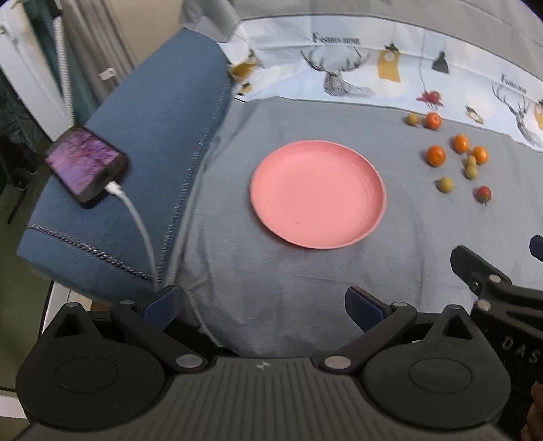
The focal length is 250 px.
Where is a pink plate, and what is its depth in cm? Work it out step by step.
Location: (317, 197)
Edge pixels: (249, 194), (386, 194)
Apparent size = 386 - 249 = 137 px
Real size: about 20.4 cm
Depth = focal length * real size / apparent size = 250 * 20.4 / 137 = 37.2 cm
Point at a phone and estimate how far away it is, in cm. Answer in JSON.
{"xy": [86, 165], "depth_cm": 23.9}
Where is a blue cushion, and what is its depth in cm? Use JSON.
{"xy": [142, 142], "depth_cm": 29.2}
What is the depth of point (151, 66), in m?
0.385
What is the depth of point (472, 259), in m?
0.111
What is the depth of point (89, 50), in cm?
47.8
